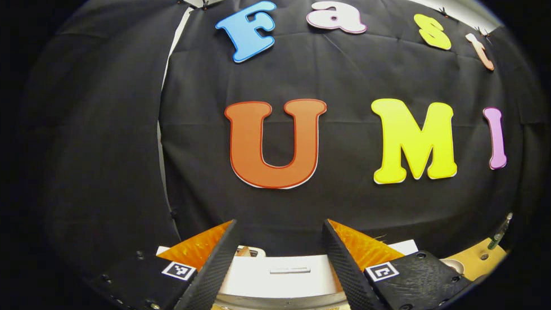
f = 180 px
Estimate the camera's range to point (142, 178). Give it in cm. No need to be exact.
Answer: 46 centimetres
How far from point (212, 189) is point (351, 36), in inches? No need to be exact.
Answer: 29 inches
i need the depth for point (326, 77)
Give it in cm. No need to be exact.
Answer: 48 centimetres
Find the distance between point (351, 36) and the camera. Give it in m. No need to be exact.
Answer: 0.45 metres
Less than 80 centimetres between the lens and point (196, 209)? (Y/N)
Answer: Y
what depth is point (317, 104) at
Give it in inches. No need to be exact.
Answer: 19 inches
